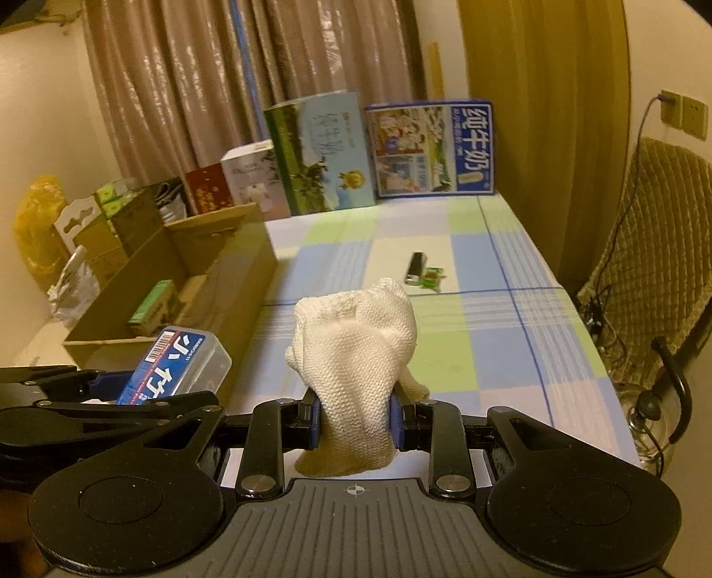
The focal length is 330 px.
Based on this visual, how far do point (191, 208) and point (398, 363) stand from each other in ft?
6.270

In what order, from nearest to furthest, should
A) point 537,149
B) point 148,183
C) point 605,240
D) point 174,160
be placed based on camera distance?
1. point 537,149
2. point 605,240
3. point 174,160
4. point 148,183

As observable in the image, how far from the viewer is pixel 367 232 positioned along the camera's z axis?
2.163 ft

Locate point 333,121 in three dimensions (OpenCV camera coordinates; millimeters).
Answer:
(-45, -394, 622)

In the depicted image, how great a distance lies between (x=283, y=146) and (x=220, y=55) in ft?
3.782

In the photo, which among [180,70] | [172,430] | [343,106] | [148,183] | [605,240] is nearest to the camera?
[172,430]

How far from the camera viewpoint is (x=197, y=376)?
0.183 m

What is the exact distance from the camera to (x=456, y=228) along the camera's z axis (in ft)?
2.026

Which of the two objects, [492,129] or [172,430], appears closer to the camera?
[172,430]

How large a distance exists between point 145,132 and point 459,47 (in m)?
1.790

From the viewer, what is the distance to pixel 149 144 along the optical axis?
154.9 cm

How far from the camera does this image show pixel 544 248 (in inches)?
35.13

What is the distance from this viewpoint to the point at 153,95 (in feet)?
4.308

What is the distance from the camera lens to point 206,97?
53.49 inches

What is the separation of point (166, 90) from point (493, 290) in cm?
184.9

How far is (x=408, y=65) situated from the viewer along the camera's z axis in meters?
1.229

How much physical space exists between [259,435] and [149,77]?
2.052m

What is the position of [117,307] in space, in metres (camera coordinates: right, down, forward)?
(-0.374, -0.002, 0.431)

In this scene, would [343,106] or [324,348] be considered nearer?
[324,348]

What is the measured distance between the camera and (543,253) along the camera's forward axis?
0.903 metres

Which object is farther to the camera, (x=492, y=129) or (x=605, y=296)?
(x=605, y=296)

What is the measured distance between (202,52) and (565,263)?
189.5 cm

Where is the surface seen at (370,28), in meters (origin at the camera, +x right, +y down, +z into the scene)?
(0.074, -1.309, 1.147)
